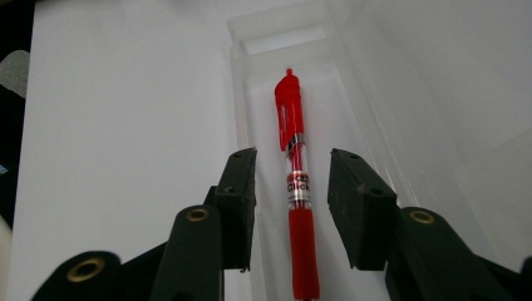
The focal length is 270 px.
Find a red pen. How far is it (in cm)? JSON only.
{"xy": [305, 282], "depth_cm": 12.0}
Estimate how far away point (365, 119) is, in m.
0.162
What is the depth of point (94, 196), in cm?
16.9
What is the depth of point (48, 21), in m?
0.280
